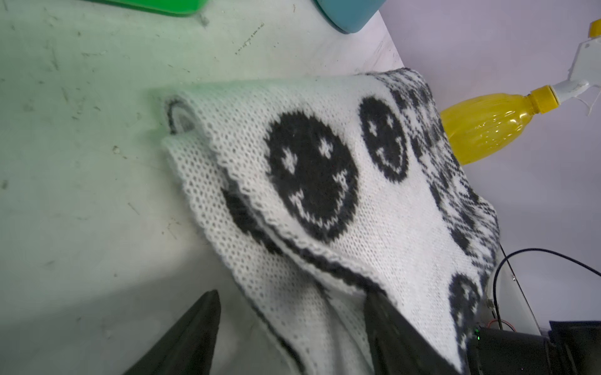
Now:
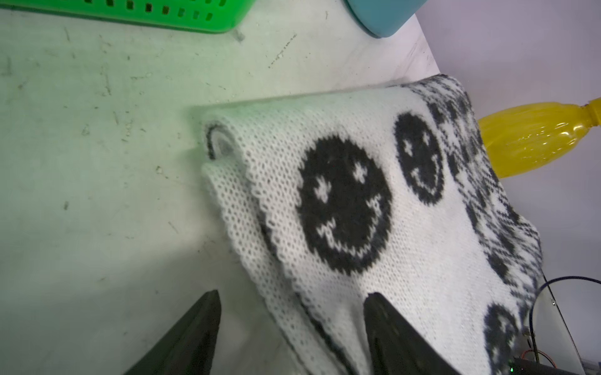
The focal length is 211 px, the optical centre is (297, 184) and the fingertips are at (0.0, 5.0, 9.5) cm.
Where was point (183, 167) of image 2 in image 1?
[144, 147]
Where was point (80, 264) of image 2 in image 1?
[24, 246]
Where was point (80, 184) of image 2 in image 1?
[23, 162]
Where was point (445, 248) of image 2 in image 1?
[411, 223]
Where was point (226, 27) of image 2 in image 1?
[189, 9]
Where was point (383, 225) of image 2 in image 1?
[351, 198]
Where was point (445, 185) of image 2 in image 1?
[410, 165]
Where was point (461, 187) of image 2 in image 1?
[425, 168]
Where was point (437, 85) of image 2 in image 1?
[400, 75]
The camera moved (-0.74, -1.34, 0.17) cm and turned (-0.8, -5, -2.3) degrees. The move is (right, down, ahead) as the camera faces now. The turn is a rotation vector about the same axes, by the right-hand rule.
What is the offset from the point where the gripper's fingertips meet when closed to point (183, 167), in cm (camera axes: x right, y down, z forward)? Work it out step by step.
Same point in image 1: (144, 147)
Lens distortion: small
With the camera's turn undone = (144, 147) rotated by (0.8, 5, 2.3) degrees = (172, 141)
Parallax in y = 141 − 167 = -26 px
Pixels from centre = 141 − 184 = -43 px
Depth = (focal length × move down − pixels from centre × move ahead) ÷ parallax = (211 × (-1.34) − (-43) × 0.17) ÷ (-26) = (-282.74 − (-7.31)) ÷ (-26) = -275.43 ÷ (-26) = 10.6 cm
Right of the camera = (x − centre x) × depth ÷ focal length = (183 − 297) × 10.6 ÷ 211 = -5.7 cm
Down from the camera = (y − centre y) × depth ÷ focal length = (167 − 184) × 10.6 ÷ 211 = -0.9 cm
Offset = (right, down, depth) − fingertips = (-5.7, -0.9, 10.6) − (0.0, 5.0, 9.5) = (-5.7, -5.9, 1.1) cm
Between the fingers? no
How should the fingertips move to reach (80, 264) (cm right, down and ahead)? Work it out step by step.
Same point in image 1: (24, 246)
Lens distortion: small
With the camera's turn undone = (24, 246) rotated by (0.8, 5, 2.3) degrees = (67, 227)
Parallax in y = 227 − 264 = -37 px
Pixels from centre = 227 − 184 = 43 px
Depth = (focal length × move down − pixels from centre × move ahead) ÷ parallax = (211 × (-1.34) − 43 × 0.17) ÷ (-37) = (-282.74 − 7.31) ÷ (-37) = -290.05 ÷ (-37) = 7.8 cm
Right of the camera ≈ -8.1 cm
Down from the camera ≈ 2.8 cm
Offset = (right, down, depth) − fingertips = (-8.1, 2.8, 7.8) − (0.0, 5.0, 9.5) = (-8.1, -2.2, -1.7) cm
Between the fingers? no
